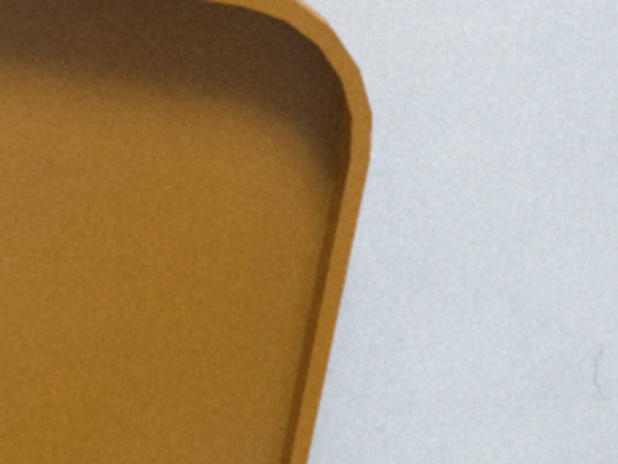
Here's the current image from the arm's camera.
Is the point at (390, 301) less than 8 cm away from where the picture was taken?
No

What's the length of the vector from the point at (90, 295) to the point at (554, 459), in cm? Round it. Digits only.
7

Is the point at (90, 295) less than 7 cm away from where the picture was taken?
No

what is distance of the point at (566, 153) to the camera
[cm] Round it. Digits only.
11

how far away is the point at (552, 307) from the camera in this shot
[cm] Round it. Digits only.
12

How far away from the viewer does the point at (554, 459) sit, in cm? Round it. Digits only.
13

